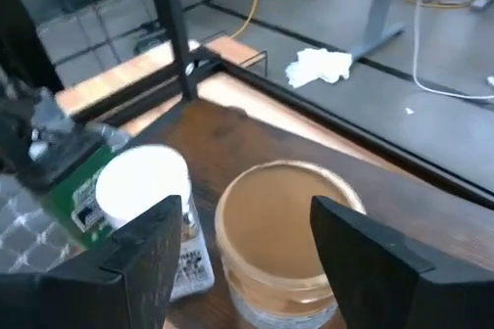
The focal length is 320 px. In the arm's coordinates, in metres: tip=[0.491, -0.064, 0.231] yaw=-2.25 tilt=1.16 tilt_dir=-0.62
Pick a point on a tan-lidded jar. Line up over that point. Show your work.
Tan-lidded jar: at (281, 293)
Spot straight below the gripper: (251, 238)
Offset right in the picture ~ 0.009 m
Offset up in the picture ~ -0.019 m
Picture right, in the arm's axes = (cos(yaw), sin(yaw)) = (cos(-2.25), sin(-2.25)) = (-0.628, -0.778)
Picture up, in the arm's axes = (-sin(yaw), cos(yaw)) = (0.778, -0.628)
Move = offset right * picture right + offset up * picture up = 0.009 * (-0.628, -0.778) + (-0.019) * (0.778, -0.628) = (-0.020, 0.005) m
Goal = tip + move = (0.491, -0.064) + (-0.020, 0.005) = (0.471, -0.059) m
Length of the move = sqrt((-0.020)**2 + 0.005**2) = 0.021 m
Lined up already (within 0.02 m)? 0.021 >= 0.02, so no
